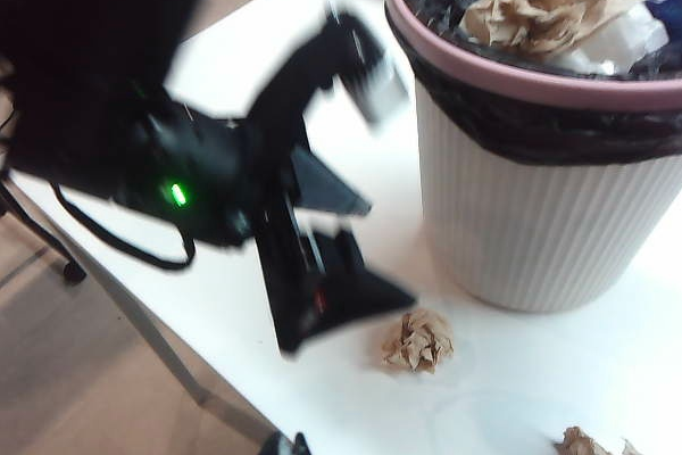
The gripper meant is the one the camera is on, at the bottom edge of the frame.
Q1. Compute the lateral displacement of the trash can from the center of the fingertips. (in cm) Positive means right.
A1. +13.6

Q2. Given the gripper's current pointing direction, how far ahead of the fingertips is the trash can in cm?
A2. 22.7

